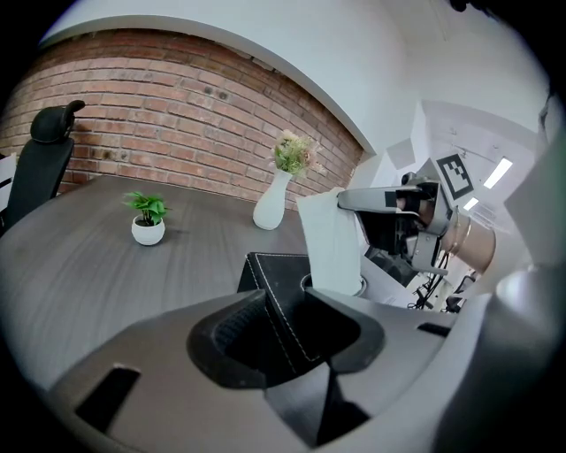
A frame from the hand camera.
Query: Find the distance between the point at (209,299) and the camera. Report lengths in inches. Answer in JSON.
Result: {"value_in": 6.4}
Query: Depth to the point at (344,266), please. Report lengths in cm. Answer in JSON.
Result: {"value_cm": 15.5}
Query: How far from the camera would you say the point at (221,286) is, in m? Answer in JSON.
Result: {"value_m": 0.193}
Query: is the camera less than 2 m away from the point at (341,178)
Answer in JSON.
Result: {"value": true}
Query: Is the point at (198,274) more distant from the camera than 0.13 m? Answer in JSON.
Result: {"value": true}
